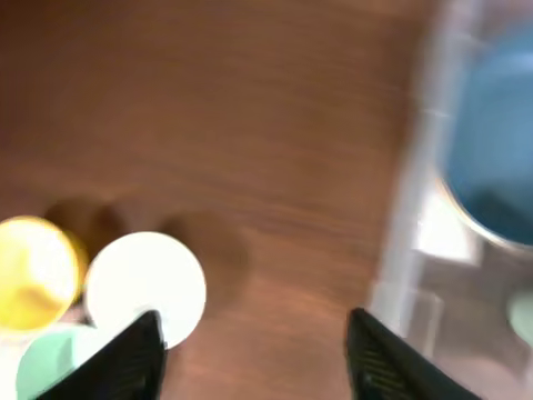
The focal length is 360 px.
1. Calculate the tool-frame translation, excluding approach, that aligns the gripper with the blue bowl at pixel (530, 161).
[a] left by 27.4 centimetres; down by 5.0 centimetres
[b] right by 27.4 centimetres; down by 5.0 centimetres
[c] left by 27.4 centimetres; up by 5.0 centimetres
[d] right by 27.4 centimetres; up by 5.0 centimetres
b
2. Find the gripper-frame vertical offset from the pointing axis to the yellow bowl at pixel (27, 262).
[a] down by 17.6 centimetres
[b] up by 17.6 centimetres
a
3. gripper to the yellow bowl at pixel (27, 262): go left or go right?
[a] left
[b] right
a
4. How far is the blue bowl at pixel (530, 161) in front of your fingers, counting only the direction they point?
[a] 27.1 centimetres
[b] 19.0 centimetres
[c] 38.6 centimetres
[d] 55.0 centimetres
a
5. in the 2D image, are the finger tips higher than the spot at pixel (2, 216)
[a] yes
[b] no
b
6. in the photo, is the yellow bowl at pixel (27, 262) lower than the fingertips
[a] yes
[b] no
b
